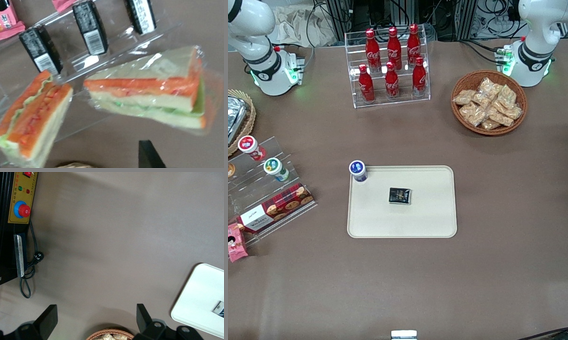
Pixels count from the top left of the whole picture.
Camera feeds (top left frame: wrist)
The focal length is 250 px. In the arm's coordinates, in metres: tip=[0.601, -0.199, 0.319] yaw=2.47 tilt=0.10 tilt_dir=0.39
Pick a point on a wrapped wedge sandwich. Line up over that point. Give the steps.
Wrapped wedge sandwich: at (150, 94)
Going straight down, the gripper lands at: (90, 50)
Error right in the picture ~ 0.069 m
Error up in the picture ~ -0.005 m
Picture right, in the arm's axes = (cos(yaw), sin(yaw)) = (cos(2.47), sin(2.47)) = (-0.783, 0.622)
Picture up, in the arm's axes = (-sin(yaw), cos(yaw)) = (-0.622, -0.783)
Move = error right * picture right + error up * picture up = 0.069 * (-0.783, 0.622) + (-0.005) * (-0.622, -0.783) = (-0.051, 0.047) m
New position = tip + move = (0.601, -0.199) + (-0.051, 0.047) = (0.550, -0.152) m
Length of the move = sqrt((-0.051)**2 + 0.047**2) = 0.069 m
Lined up before the move (within 0.02 m)? 0.069 >= 0.02, so no
